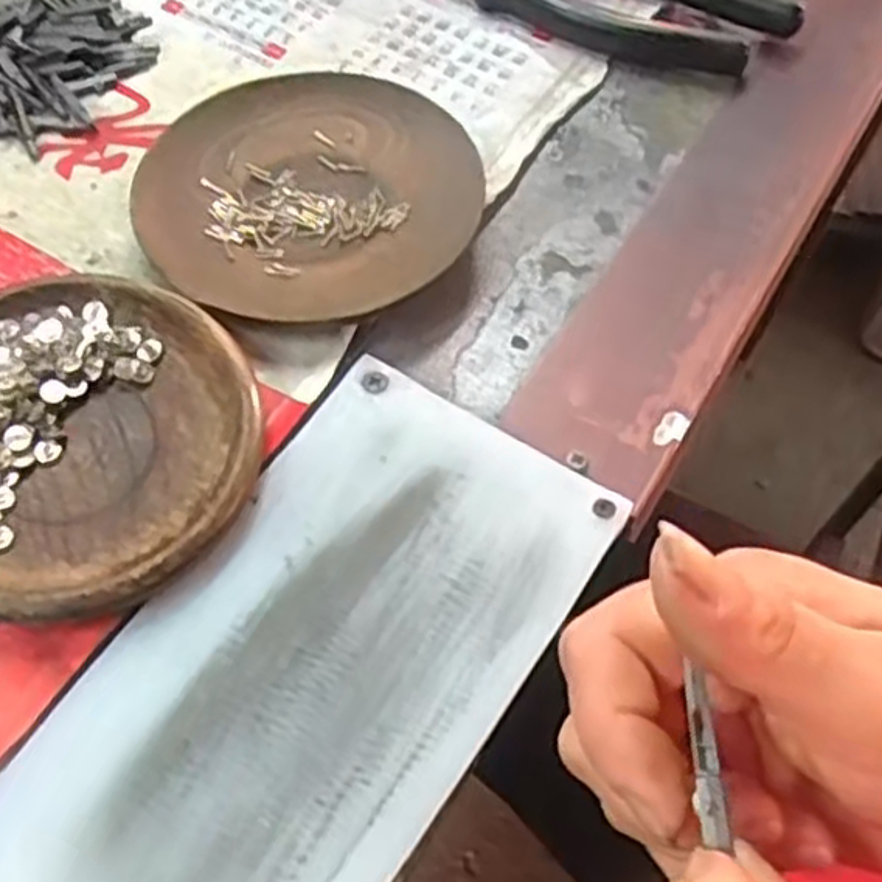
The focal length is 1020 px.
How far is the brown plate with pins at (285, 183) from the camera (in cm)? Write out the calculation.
Opposite edges: (128, 198), (484, 198)
True span ~ 12.4 cm
Apparent span = 484 - 128 = 356 px
Distance = focal length * true span / apparent span = 1020 * 12.4 / 356 = 35.5 cm
